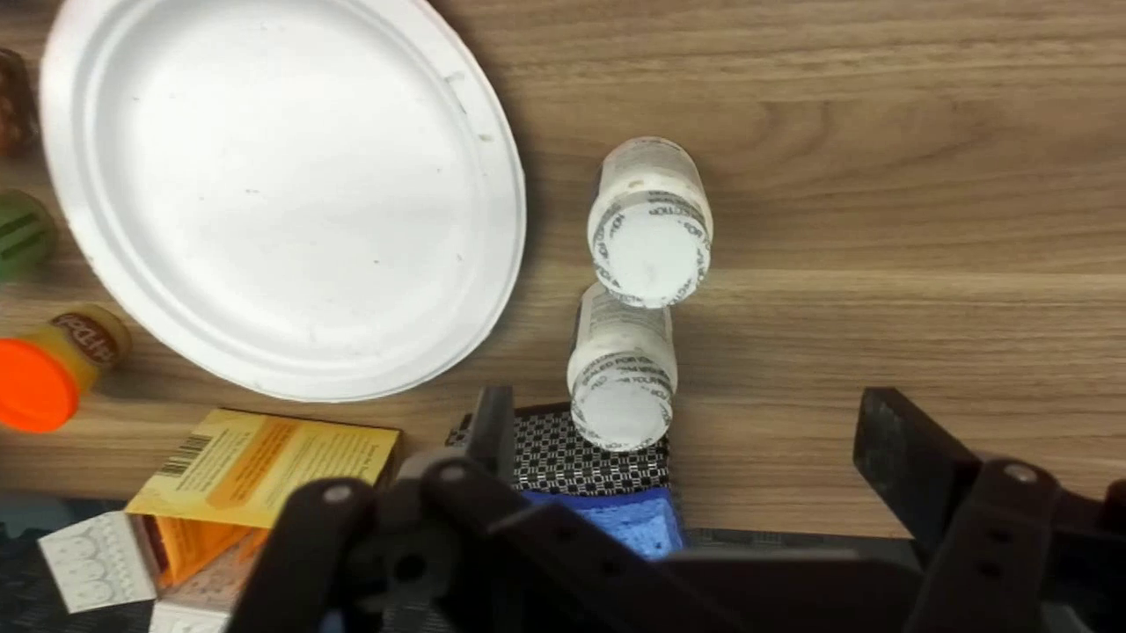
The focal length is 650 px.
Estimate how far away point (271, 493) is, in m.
0.32
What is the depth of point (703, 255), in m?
0.22
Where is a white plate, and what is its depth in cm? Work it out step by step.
Position in the image: (283, 159)
Edges: (61, 200), (524, 200)
Apparent size = 524 - 61 = 463 px
Real size ≈ 21.9 cm
Distance from the camera = focal length · real size / apparent size = 650 · 21.9 / 463 = 30.7 cm
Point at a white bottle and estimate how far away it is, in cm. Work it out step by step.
Position in the image: (651, 227)
Edges: (589, 215), (713, 229)
Apparent size = √((713 - 589)² + (229 - 215)²) = 125 px
Real size ≈ 4.4 cm
Distance from the camera = focal length · real size / apparent size = 650 · 4.4 / 125 = 22.9 cm
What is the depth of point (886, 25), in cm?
25.4
